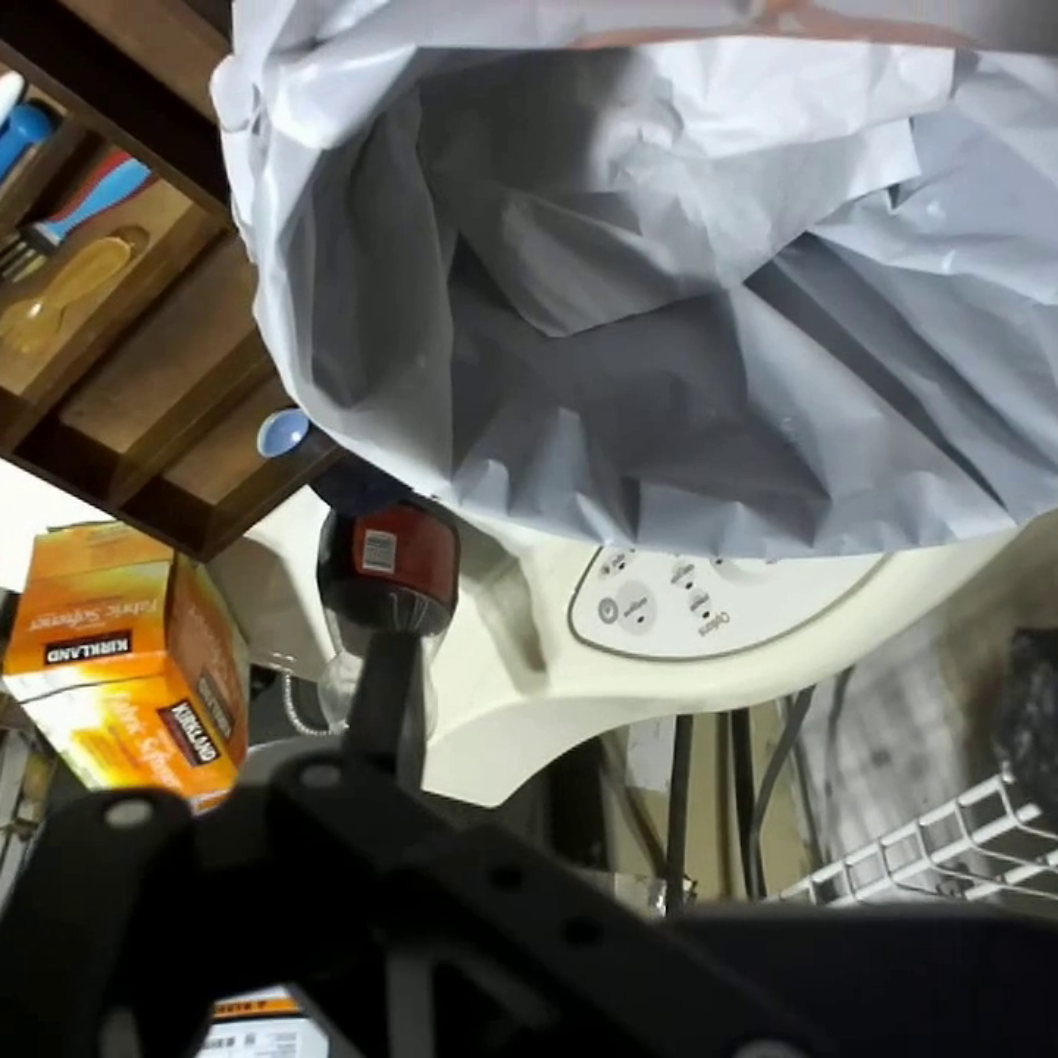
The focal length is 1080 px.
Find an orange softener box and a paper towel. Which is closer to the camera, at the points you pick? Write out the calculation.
Orange softener box: at (119, 634), depth ≈ 68.7 cm
Paper towel: at (729, 163), depth ≈ 42.1 cm
Comparison: 42.1 < 68.7
Closer: paper towel
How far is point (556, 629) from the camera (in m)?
0.756
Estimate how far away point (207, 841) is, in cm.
11.2
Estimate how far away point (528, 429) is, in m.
0.359
